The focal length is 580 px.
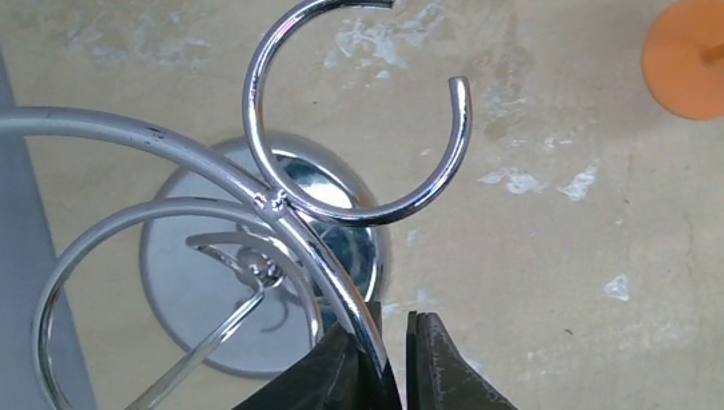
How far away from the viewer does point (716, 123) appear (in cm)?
33.3

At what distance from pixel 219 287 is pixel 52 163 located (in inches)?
5.06

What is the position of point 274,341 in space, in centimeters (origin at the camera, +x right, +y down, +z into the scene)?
(-5.1, 8.2, 34.9)

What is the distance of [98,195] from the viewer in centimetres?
36.7

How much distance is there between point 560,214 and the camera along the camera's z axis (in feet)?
1.130

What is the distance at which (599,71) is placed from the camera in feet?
1.105

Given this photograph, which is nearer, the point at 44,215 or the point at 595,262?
the point at 595,262

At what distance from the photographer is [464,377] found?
0.091 metres

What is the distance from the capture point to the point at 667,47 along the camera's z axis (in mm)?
331

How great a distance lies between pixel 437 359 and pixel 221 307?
0.885 ft

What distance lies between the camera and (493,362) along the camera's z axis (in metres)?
0.354

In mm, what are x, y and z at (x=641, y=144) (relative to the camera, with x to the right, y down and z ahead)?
(173, -37, 337)

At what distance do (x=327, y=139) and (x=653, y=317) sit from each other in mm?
233

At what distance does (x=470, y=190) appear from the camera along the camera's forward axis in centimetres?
34.8

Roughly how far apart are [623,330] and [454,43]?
0.208m

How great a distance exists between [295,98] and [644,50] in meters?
0.213

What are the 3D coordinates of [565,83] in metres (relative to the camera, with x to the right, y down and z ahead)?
(0.124, -0.074, 0.339)

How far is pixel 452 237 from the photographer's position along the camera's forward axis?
0.351 metres

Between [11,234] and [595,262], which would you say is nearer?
[595,262]

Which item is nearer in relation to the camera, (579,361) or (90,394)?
(579,361)

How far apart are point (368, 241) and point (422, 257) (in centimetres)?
3.5
